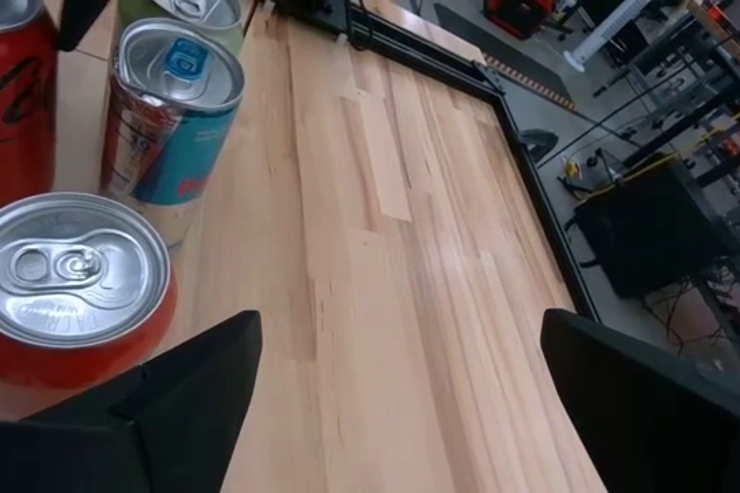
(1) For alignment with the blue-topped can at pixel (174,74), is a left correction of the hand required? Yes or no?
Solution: yes
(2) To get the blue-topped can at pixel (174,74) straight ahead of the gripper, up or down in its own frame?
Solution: Up.
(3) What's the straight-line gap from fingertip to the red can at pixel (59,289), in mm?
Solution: approx 104 millimetres
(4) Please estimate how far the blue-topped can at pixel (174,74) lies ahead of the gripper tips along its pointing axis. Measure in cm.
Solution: Roughly 10.2 centimetres.
